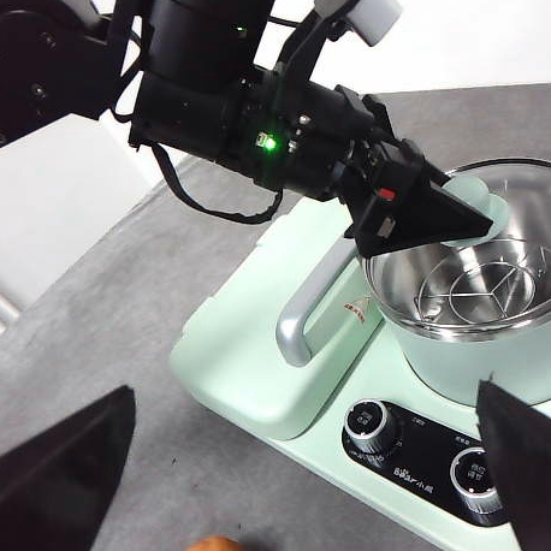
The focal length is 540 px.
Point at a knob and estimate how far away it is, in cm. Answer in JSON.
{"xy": [369, 422], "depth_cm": 38.3}
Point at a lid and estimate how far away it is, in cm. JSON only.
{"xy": [516, 278], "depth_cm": 38.8}
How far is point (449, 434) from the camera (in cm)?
37.0
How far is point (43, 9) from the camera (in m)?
0.247
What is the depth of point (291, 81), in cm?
28.4
